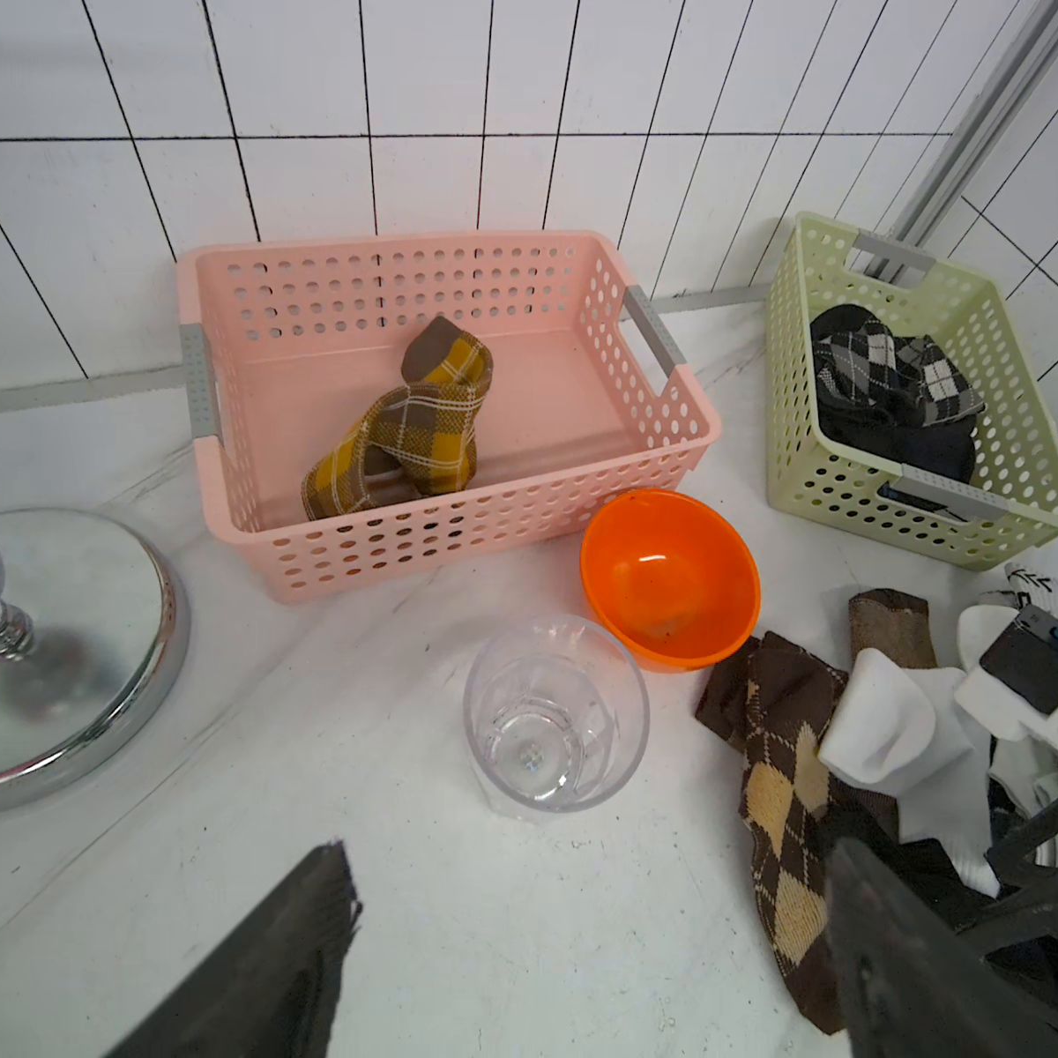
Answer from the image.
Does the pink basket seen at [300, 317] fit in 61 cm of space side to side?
Yes
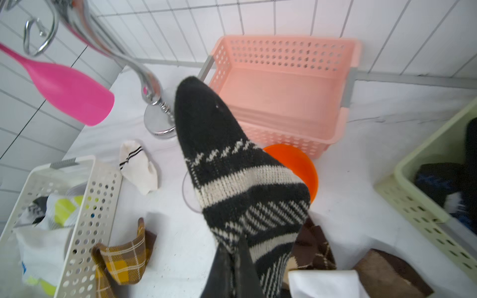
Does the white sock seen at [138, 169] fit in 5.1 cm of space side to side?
No
